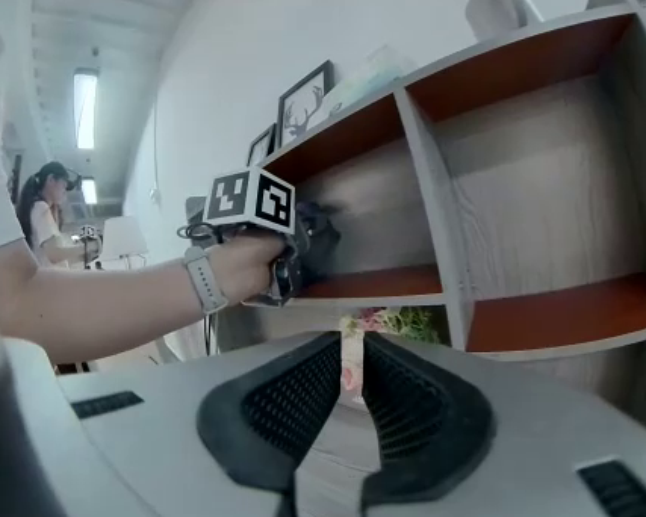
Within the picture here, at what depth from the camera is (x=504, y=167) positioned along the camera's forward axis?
0.223 metres

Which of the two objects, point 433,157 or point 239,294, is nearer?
point 433,157

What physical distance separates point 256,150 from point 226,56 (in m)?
0.466

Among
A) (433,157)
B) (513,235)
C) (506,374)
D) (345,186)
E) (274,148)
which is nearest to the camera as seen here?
(506,374)

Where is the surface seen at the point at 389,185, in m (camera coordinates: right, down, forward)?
(0.106, -0.117, 0.340)

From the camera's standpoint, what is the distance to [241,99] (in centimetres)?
55.9

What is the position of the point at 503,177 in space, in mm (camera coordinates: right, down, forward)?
(233, -99, 228)

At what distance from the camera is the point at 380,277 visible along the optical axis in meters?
0.334

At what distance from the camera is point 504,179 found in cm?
22.8

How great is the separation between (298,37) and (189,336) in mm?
1547

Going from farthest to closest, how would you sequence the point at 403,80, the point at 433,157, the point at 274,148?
the point at 274,148
the point at 433,157
the point at 403,80

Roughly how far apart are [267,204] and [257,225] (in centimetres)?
2.5

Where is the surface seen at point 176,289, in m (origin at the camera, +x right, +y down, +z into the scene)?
(-0.148, 0.034, 0.217)

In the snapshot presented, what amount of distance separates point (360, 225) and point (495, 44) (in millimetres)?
321

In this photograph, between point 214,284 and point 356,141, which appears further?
point 356,141

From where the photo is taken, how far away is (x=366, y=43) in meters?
0.292

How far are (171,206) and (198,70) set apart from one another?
0.697 m

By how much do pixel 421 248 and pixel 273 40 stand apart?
635 mm

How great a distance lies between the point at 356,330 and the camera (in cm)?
34.5

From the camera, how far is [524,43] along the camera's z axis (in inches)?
3.66

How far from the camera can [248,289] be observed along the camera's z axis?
10.04 inches

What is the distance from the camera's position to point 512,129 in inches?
7.93

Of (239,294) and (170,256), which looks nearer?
(239,294)
